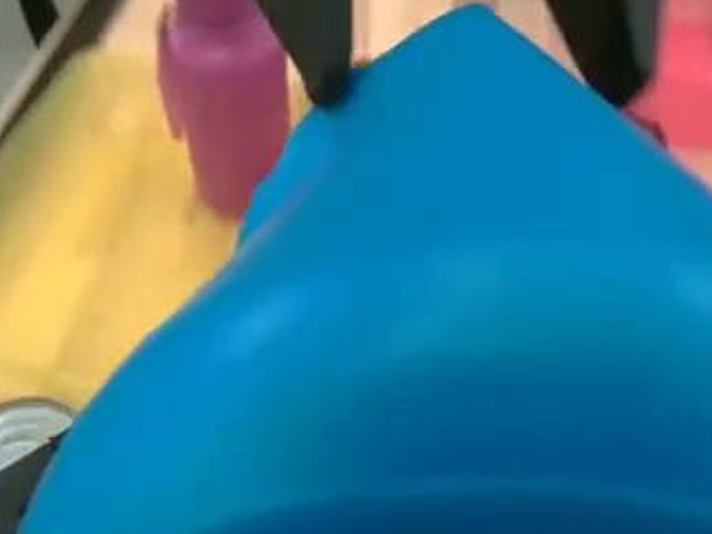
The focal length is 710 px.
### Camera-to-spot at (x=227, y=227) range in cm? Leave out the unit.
50.9

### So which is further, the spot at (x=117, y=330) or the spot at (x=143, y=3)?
spot at (x=143, y=3)

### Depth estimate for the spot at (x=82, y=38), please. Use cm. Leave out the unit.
63.0

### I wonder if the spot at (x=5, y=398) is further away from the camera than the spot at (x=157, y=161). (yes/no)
No

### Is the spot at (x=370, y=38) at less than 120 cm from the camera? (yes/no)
Yes

